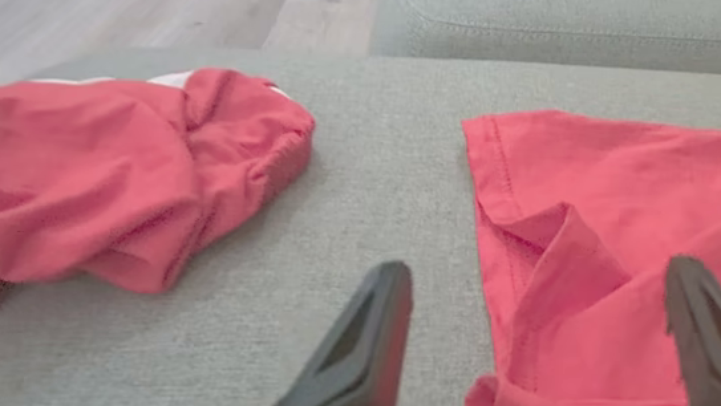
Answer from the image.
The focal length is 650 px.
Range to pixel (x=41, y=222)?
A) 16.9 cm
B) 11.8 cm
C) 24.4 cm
C)
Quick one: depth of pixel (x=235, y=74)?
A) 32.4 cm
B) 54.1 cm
A)
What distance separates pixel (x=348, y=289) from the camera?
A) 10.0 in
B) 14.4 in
A)
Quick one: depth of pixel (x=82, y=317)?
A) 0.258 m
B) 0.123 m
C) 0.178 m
A)
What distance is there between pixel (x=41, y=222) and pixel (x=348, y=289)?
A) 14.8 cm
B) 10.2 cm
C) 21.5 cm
B)
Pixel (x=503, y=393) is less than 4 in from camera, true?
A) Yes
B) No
B)
